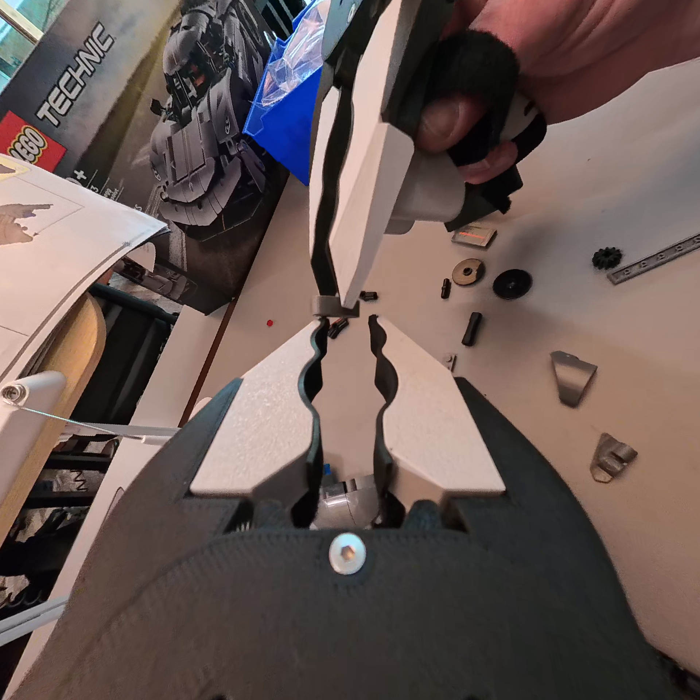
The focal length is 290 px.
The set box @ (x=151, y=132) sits 33.5cm from the camera.
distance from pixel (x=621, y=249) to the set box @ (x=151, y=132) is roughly 46.1cm
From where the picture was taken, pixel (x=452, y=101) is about 10.5cm away.
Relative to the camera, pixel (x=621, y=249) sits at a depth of 18.0cm.
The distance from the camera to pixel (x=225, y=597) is 4.4cm.
